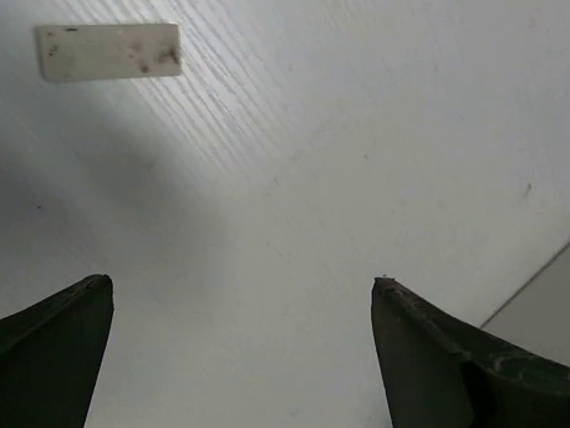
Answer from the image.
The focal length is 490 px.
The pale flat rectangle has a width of 0.022 metres.
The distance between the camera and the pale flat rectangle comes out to 0.200 metres.
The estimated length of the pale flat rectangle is 0.058 metres.
